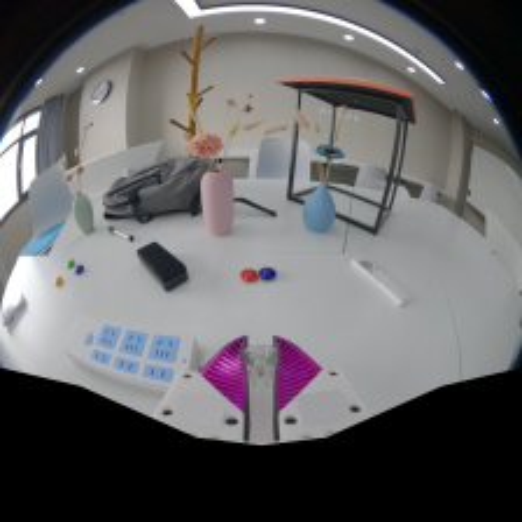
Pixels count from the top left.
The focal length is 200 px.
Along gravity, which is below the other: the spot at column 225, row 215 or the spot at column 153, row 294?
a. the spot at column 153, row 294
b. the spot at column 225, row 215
a. the spot at column 153, row 294
